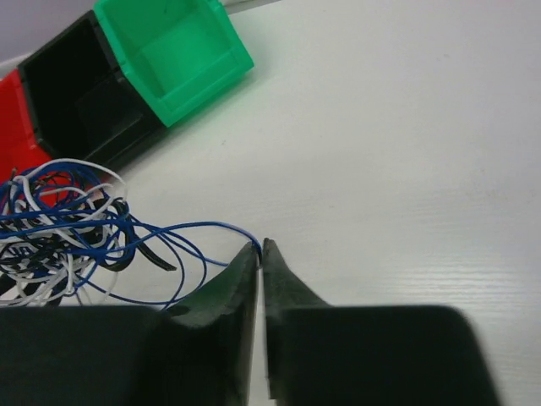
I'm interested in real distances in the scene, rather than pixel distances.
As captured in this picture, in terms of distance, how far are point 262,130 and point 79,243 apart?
0.23 meters

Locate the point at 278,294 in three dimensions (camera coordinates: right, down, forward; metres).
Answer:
(0.002, 0.023, 0.086)

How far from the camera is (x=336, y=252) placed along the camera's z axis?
299 mm

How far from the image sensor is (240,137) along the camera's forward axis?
37.1 cm

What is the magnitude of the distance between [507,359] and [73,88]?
22.23 inches

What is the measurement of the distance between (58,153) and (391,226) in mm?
354

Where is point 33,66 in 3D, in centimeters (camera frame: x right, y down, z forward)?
(-29.7, -17.3, 41.0)

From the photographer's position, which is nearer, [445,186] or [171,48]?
[445,186]

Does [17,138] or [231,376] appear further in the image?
[17,138]

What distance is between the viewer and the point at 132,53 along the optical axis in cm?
39.8

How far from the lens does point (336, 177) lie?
0.32m

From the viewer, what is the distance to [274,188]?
338 mm

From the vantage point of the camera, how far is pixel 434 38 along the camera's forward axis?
0.34 metres

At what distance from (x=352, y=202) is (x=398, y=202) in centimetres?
4.1

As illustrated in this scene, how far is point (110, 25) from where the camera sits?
1.244ft

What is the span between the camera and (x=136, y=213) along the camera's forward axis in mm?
380

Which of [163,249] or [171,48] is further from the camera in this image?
[171,48]

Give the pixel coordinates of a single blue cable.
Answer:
[196,223]
